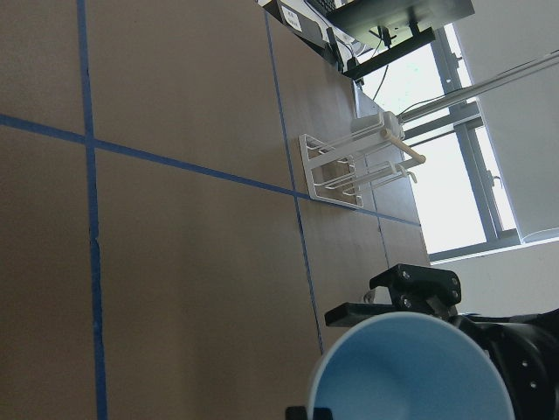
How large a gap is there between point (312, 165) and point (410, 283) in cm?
52.4

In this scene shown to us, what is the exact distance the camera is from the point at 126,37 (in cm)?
49.9

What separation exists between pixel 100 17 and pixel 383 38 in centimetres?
99.0

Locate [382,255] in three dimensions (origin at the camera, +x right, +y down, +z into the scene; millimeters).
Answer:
(255, 108, 1016)

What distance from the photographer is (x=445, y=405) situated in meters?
0.22

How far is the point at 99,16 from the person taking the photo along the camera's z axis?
1.546ft

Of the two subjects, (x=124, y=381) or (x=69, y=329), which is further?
(x=124, y=381)

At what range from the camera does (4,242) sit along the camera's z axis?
0.33 metres

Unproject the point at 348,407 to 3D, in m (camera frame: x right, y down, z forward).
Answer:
(0.038, 0.109, 0.227)

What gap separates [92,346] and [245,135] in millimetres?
398

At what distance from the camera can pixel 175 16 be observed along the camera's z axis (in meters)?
0.59

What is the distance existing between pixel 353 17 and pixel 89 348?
40.30 inches

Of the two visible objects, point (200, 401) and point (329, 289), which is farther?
point (329, 289)

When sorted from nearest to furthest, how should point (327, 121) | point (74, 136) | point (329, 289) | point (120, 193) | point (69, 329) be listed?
point (69, 329)
point (74, 136)
point (120, 193)
point (329, 289)
point (327, 121)

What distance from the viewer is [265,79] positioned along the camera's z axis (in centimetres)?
76.0

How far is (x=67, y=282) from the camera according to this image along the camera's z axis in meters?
0.36

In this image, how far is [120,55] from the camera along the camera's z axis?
0.48 meters

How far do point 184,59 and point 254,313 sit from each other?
0.37 m

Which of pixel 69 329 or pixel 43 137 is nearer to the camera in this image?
pixel 69 329

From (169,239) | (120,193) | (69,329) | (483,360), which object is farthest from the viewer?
(169,239)

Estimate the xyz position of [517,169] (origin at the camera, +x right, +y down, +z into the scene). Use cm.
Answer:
(134.2, -24.4, 229.1)

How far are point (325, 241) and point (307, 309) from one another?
0.16 m

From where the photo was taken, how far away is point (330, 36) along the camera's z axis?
129.9cm
